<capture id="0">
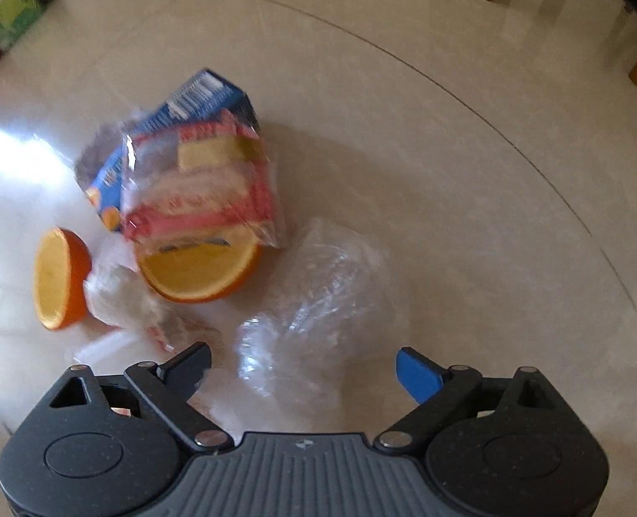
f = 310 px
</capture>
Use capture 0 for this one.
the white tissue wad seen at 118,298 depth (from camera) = 14.5 centimeters
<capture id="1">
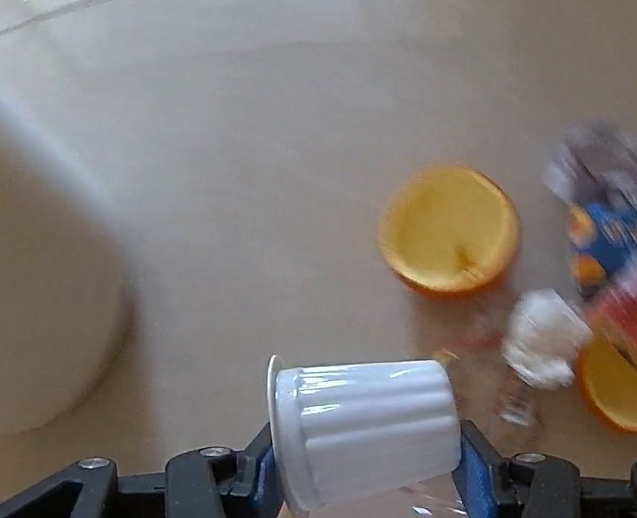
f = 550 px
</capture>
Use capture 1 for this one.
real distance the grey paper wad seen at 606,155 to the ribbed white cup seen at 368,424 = 25.8 centimeters
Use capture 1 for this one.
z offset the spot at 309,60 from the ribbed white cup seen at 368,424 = 29.0 centimeters
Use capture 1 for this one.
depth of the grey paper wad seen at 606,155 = 29.7 centimeters
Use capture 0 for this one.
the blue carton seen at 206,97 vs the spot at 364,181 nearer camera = the blue carton seen at 206,97
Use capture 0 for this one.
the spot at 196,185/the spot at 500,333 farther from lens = the spot at 500,333
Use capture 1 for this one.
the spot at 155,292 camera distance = 37.1 centimeters
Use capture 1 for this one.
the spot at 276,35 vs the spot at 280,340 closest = the spot at 280,340
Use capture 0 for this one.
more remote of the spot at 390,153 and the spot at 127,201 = the spot at 390,153
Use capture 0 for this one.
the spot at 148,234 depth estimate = 15.3 centimeters
